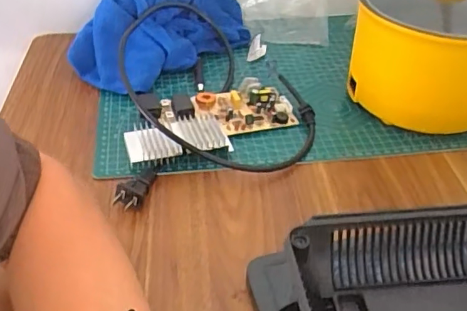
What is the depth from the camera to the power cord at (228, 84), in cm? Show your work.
Edge pixels: (127, 28), (299, 162)
Real size across the view ≈ 23.7 cm
Size in the image = sqrt((299 - 127)^2 + (162 - 28)^2) = 218 px
Focal length ≈ 500 px
Distance = focal length * real size / size in the image = 500 * 23.7 / 218 = 54.4 cm
